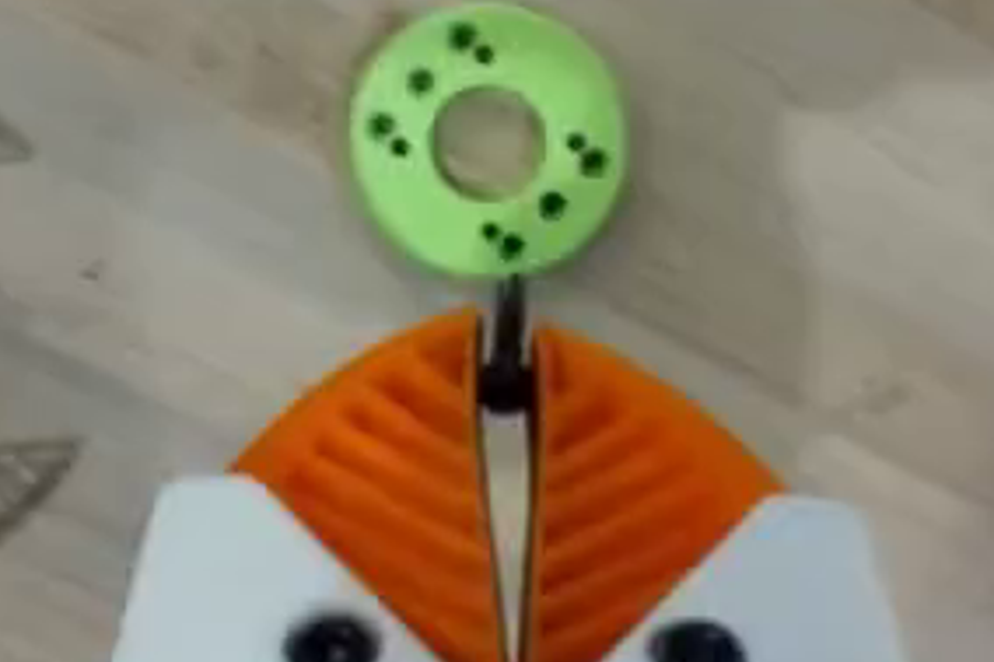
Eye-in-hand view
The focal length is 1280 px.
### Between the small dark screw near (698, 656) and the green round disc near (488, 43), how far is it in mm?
290 millimetres

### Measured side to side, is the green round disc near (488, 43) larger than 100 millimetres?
No

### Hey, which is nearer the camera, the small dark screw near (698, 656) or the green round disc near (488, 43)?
The small dark screw

